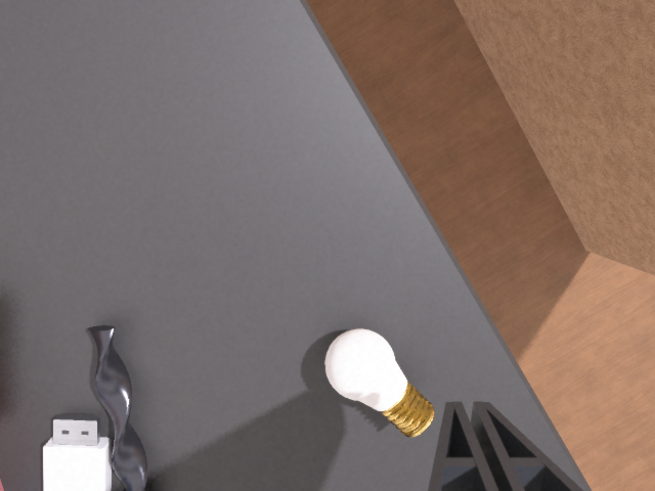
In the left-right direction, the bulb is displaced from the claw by 0.018 meters to the left.
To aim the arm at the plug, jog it 0.116 meters to the left and 0.039 meters down.
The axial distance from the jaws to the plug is 0.034 meters.
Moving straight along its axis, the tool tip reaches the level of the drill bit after 0.037 meters.
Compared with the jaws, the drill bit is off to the left.
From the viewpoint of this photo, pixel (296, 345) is 0.187 meters away.
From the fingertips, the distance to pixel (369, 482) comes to 0.076 meters.
